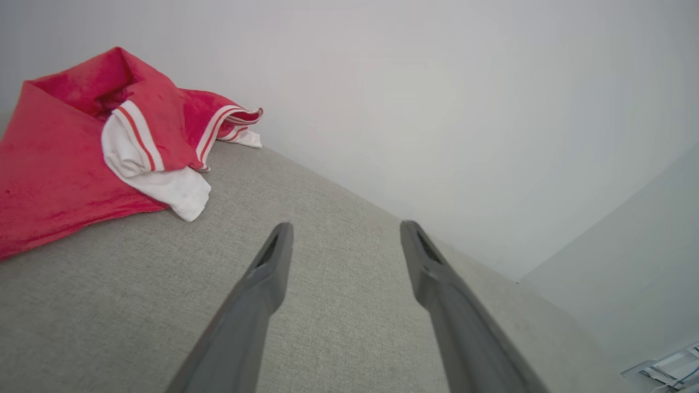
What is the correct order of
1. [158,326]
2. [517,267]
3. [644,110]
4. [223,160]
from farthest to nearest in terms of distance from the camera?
[517,267]
[644,110]
[223,160]
[158,326]

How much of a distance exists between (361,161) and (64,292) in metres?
0.504

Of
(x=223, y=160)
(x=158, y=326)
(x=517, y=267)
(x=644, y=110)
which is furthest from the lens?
(x=517, y=267)

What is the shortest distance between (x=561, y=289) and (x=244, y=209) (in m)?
1.048

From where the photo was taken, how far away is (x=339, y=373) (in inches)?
8.45

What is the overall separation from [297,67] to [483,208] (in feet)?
1.742

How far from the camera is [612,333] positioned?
3.127 ft

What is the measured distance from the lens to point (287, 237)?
3.89 inches

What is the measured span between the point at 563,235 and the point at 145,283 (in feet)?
2.868

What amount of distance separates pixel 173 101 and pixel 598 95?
727mm

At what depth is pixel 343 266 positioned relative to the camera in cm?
30.4

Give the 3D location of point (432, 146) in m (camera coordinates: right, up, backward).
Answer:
(0.183, 0.090, -0.580)

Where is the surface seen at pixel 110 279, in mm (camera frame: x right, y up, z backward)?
(-170, -66, -187)

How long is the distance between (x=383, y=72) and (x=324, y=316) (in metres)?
0.435

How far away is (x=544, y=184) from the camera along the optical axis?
2.028 ft

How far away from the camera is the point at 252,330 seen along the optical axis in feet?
0.226

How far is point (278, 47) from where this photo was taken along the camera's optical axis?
492mm

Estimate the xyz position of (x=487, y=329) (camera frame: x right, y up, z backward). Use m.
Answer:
(0.032, -0.032, -0.060)

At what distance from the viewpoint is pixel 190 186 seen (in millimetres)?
260

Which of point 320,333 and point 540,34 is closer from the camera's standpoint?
point 320,333

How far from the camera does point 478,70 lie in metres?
0.500

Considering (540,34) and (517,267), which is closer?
(540,34)

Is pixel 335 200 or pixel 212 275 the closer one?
pixel 212 275
